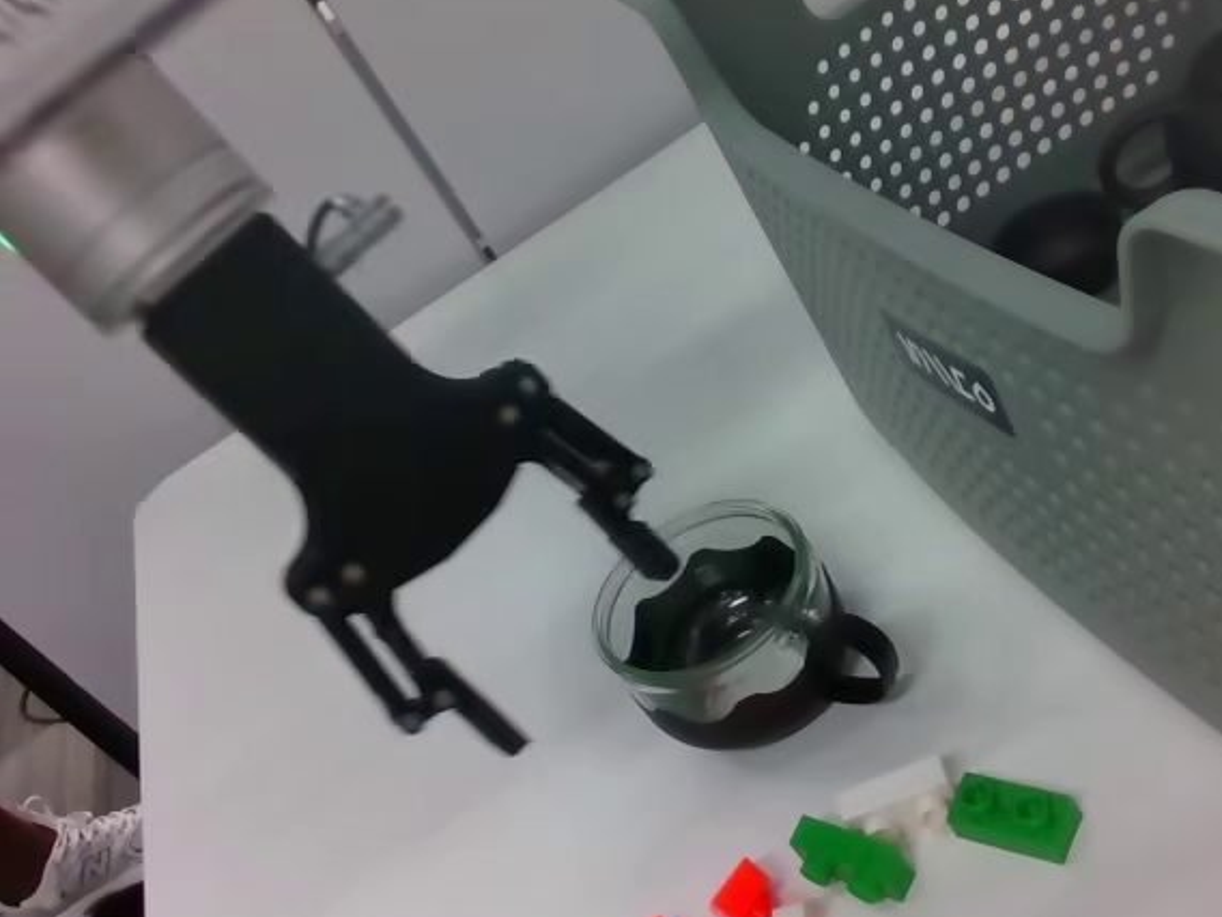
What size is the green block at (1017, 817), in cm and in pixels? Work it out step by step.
Real span ≈ 3.2 cm
Opposite edges: (954, 802), (1077, 832)
Apparent span = √((1077 - 954)² + (832 - 802)²) = 127 px
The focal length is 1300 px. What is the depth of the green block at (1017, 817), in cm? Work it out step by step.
Distance = focal length · real span / apparent span = 1300 · 3.2 / 127 = 32.8 cm
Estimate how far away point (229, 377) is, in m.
0.324
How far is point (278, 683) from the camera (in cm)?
56.0
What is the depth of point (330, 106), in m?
0.724
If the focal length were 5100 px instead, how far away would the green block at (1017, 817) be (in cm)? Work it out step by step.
Distance = focal length · real span / apparent span = 5100 · 3.2 / 127 = 128.5 cm
